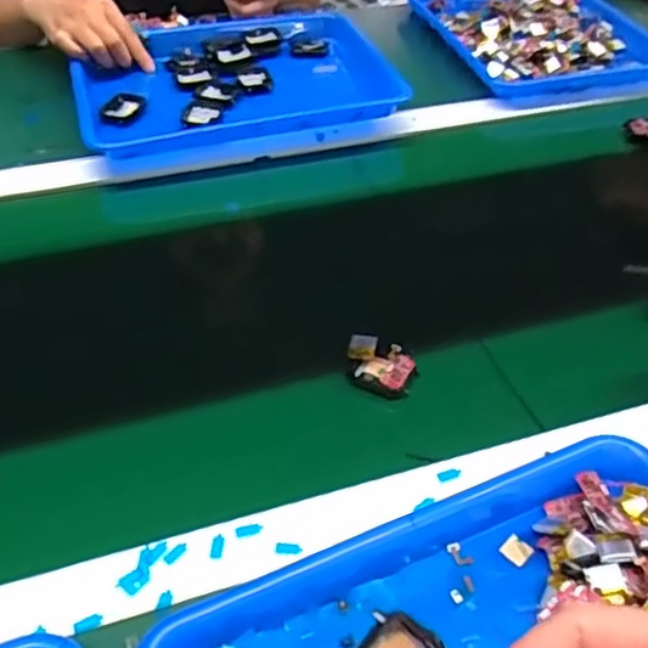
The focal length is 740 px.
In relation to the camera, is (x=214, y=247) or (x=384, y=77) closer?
(x=384, y=77)

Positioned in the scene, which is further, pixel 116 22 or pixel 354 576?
pixel 116 22

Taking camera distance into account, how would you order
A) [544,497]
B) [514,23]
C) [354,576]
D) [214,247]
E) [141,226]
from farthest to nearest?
[214,247] > [514,23] > [141,226] > [544,497] > [354,576]

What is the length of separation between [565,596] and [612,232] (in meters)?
1.074

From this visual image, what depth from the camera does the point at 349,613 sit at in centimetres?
40.5

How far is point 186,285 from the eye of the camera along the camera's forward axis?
1120 mm

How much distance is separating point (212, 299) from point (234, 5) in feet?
1.405

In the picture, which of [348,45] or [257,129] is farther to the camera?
[348,45]

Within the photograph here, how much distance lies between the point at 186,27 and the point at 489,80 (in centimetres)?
36.5

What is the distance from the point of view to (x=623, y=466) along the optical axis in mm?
453

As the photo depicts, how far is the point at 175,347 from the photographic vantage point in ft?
3.736

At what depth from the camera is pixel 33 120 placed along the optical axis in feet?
2.535

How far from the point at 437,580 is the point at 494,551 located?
0.132ft

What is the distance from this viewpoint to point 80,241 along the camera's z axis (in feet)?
2.434

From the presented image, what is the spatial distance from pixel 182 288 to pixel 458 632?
0.808 meters

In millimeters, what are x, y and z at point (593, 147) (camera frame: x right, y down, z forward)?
(299, -195, 813)

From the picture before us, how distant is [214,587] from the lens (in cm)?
42.0

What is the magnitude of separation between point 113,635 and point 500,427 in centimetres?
29.2

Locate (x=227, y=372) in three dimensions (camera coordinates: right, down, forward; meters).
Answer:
(-0.151, 0.077, 1.161)

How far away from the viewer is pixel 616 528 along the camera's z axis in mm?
417

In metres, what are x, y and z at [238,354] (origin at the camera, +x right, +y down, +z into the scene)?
(-0.134, 0.048, 1.163)

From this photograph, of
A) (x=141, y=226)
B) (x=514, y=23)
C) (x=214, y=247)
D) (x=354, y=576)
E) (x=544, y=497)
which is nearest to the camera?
(x=354, y=576)

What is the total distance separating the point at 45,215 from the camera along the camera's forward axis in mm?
723
